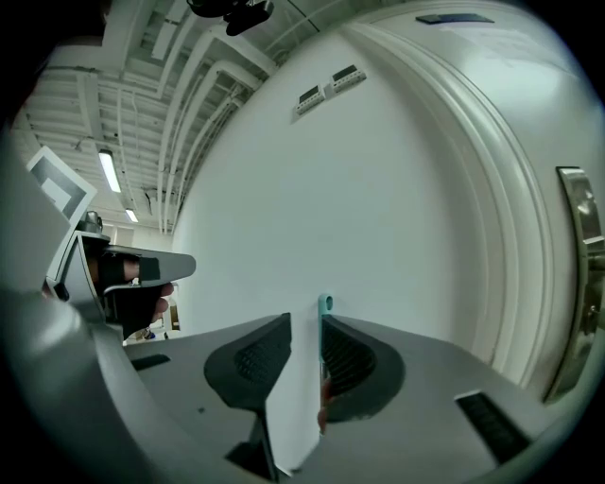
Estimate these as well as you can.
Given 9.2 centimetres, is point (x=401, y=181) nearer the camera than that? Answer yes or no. no
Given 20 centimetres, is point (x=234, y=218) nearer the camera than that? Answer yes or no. no
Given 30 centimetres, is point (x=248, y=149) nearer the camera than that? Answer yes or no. no
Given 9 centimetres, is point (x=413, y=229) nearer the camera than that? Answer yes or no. no
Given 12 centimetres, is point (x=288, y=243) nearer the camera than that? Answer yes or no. no
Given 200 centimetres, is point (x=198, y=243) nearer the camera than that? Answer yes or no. yes
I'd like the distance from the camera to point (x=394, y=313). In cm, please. 15.1
